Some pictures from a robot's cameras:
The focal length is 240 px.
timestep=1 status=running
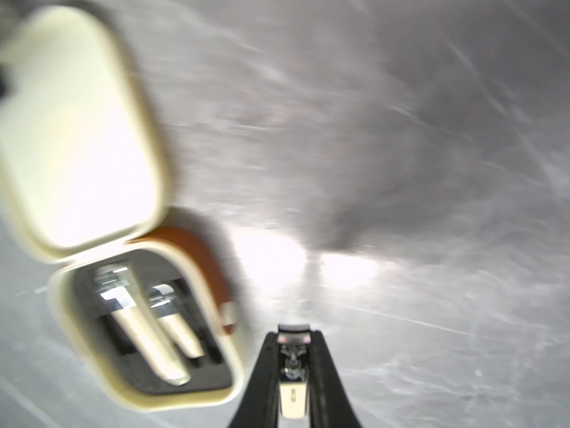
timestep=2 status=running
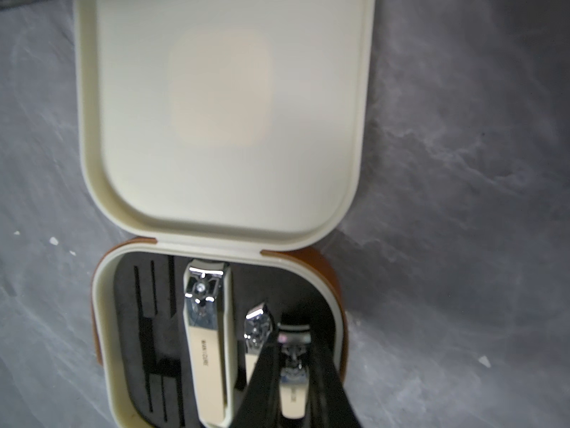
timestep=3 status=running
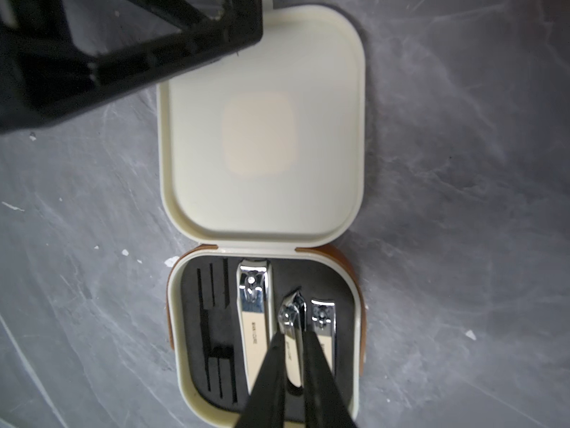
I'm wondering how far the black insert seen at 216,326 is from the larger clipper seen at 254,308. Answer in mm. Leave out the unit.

31

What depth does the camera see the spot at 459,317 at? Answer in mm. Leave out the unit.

132

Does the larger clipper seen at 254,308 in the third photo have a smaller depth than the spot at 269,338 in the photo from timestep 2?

No

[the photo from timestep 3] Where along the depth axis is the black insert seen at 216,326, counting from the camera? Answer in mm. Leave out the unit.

141

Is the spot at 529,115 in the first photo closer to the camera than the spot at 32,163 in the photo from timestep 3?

Yes

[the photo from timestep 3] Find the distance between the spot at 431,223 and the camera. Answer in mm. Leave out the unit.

126

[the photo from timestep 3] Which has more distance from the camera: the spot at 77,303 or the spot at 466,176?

spot at 77,303

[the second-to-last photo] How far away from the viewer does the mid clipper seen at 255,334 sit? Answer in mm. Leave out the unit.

99

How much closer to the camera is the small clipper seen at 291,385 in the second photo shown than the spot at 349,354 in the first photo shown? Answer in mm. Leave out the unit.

63

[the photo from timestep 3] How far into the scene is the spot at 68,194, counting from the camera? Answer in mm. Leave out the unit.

156

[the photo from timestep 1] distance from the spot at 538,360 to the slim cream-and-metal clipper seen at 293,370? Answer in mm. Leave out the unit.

139

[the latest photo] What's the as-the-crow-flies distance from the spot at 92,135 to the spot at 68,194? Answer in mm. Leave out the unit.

42

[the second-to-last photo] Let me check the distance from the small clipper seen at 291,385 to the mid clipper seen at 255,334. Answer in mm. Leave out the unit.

24

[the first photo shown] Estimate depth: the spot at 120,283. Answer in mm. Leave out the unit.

136

